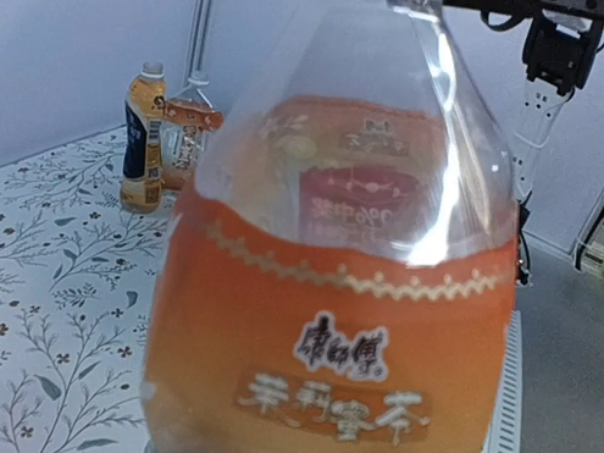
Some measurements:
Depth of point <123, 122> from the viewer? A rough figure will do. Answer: Looks like 84 centimeters.
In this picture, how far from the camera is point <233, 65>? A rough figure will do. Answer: Somewhere near 97 centimeters.
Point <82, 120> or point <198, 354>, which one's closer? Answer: Pretty sure it's point <198, 354>.
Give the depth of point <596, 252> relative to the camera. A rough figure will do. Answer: That's 83 centimeters.
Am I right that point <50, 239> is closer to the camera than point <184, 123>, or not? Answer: yes
